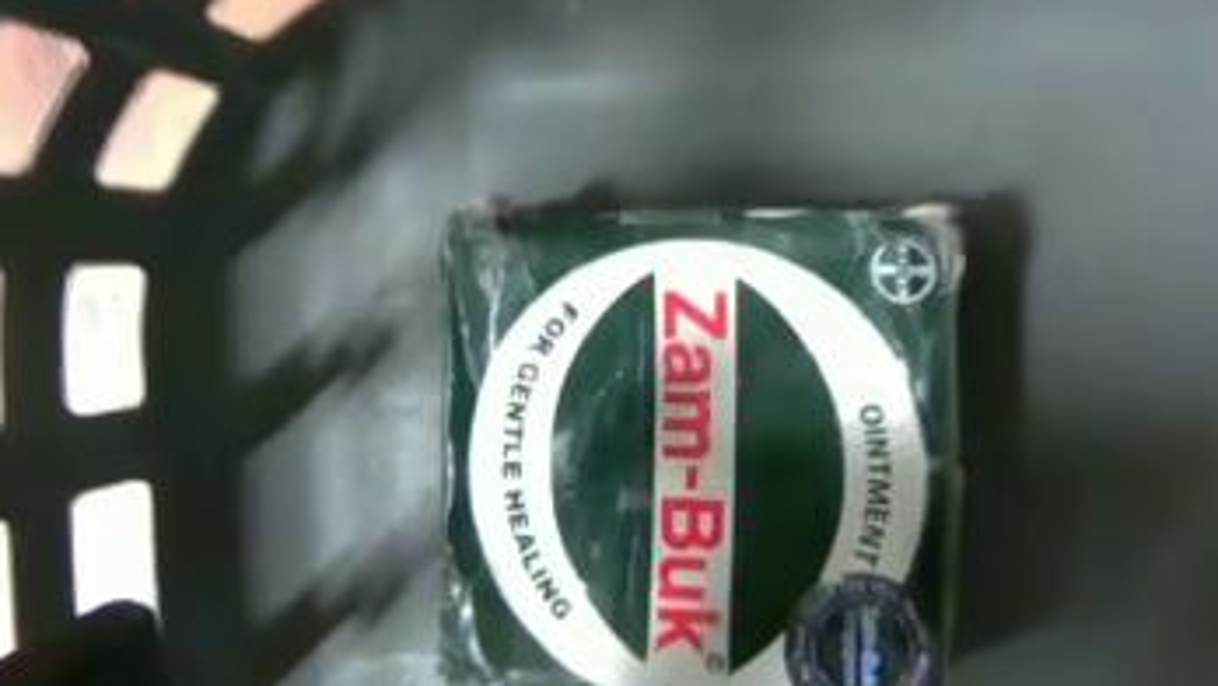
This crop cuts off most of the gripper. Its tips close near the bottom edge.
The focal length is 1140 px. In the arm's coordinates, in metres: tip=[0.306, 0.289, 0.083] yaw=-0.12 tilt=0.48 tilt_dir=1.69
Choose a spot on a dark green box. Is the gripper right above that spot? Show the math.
Dark green box: at (705, 355)
Going straight down, the gripper lands at: (739, 561)
Offset right in the picture ~ -0.005 m
Offset up in the picture ~ 0.024 m
Picture right, in the arm's axes = (cos(yaw), sin(yaw)) = (cos(-0.12), sin(-0.12)) = (0.993, -0.120)
Picture up, in the arm's axes = (-sin(yaw), cos(yaw)) = (0.120, 0.993)
Move = offset right * picture right + offset up * picture up = -0.005 * (0.993, -0.120) + 0.024 * (0.120, 0.993) = (-0.002, 0.024) m
Target = tip + move = (0.306, 0.289) + (-0.002, 0.024) = (0.304, 0.313) m
Distance to move = sqrt((-0.002)**2 + 0.024**2) = 0.024 m
Lined up (within 0.02 m)? 0.024 >= 0.02, so no
